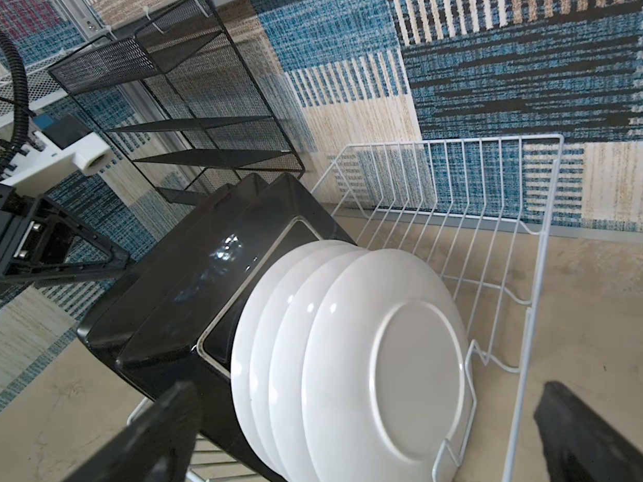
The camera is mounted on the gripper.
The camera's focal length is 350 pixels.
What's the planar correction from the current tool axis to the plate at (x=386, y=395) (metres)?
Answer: Move 0.01 metres to the right and 0.14 metres down.
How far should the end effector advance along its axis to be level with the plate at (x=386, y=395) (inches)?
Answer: Close to 4 inches.
